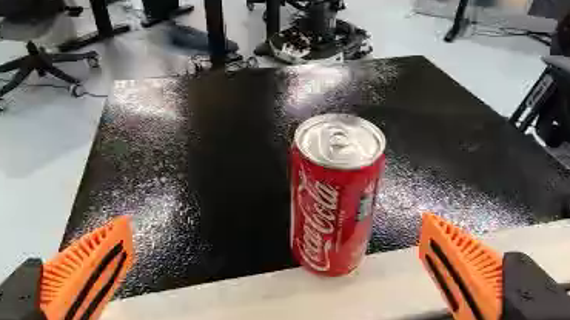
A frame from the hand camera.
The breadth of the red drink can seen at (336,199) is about 5 centimeters.
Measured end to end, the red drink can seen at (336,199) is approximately 11 centimeters.
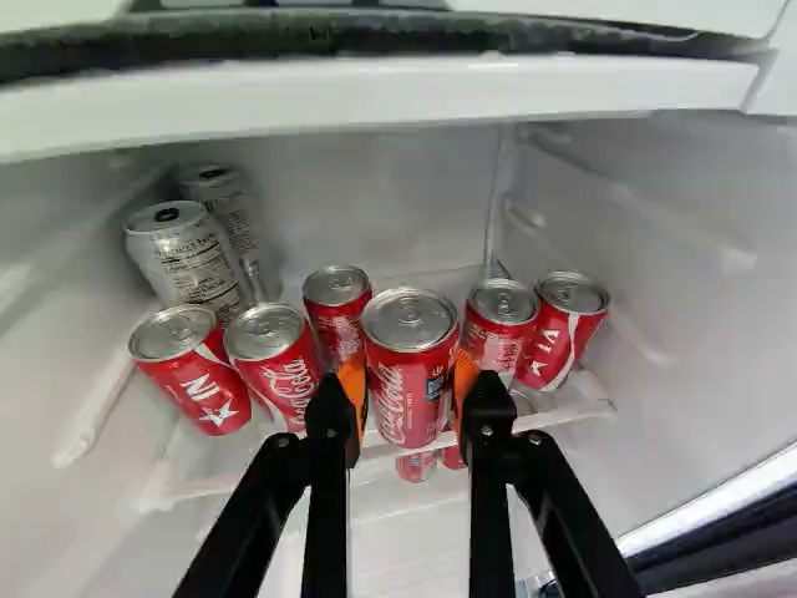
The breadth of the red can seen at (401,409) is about 5 centimeters.
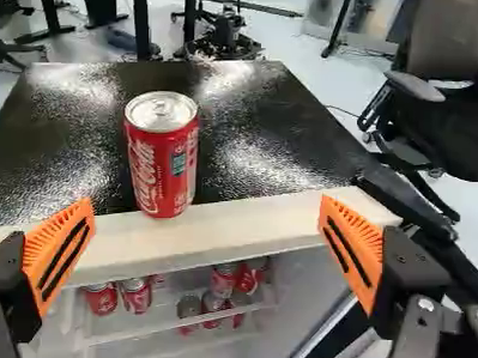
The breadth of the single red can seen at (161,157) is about 6 centimeters.
